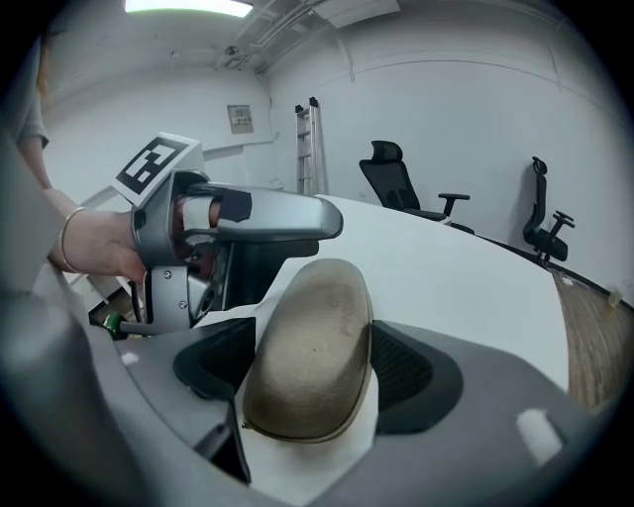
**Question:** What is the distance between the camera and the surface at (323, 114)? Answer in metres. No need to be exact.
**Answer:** 1.74 metres

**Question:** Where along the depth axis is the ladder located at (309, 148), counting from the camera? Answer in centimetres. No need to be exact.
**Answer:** 204 centimetres

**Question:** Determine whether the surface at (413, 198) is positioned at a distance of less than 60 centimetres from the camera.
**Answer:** no

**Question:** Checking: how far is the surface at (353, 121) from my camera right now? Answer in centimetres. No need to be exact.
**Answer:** 158 centimetres

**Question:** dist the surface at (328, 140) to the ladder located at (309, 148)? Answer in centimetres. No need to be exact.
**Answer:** 31 centimetres

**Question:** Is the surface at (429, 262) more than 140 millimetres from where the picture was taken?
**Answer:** yes

